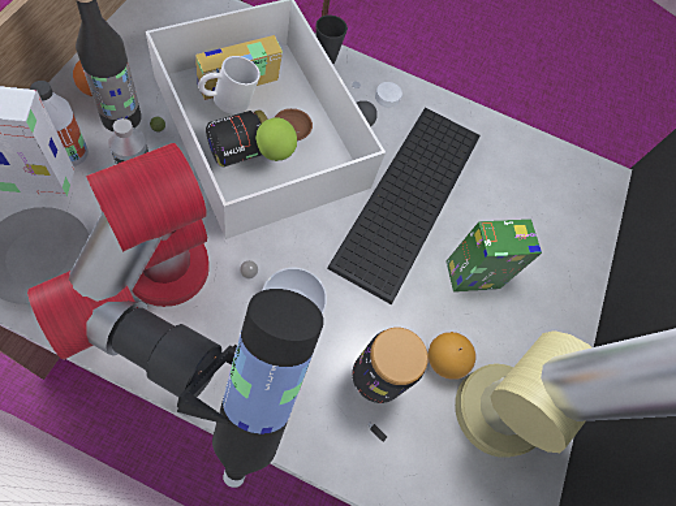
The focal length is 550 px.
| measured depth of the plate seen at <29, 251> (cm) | 90.5 |
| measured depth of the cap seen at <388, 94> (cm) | 115.6 |
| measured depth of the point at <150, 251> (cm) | 71.5 |
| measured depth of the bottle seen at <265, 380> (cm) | 61.6 |
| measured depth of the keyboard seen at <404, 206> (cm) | 105.1 |
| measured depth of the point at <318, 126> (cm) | 111.2 |
